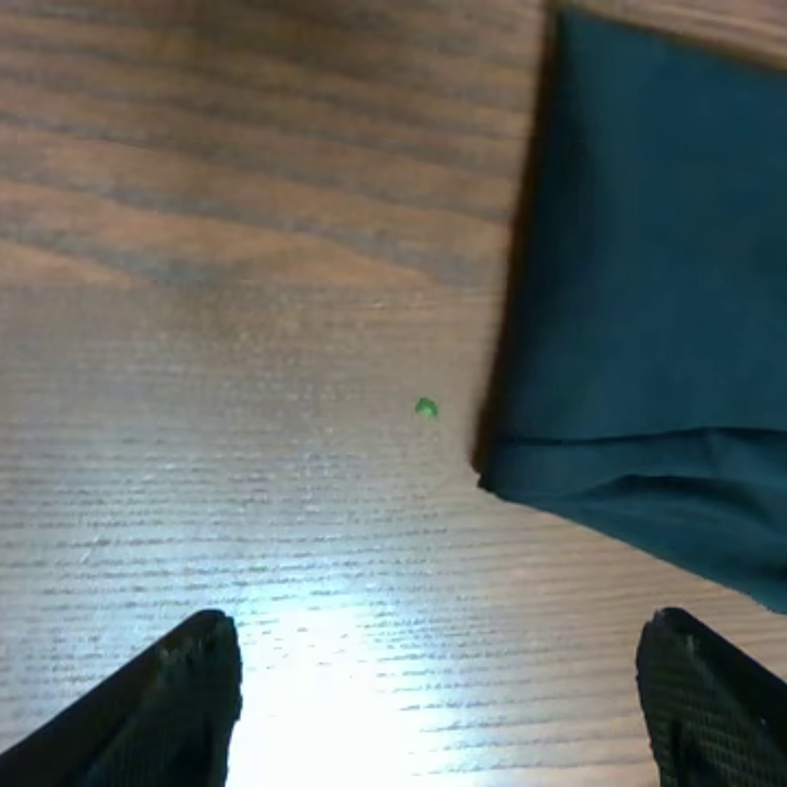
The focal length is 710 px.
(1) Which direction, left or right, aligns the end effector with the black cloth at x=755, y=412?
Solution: Right for the black cloth at x=755, y=412.
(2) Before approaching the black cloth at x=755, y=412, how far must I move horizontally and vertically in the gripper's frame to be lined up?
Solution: It's 113 mm right and 46 mm down in the gripper's frame.
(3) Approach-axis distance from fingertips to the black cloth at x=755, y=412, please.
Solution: 157 mm or so.
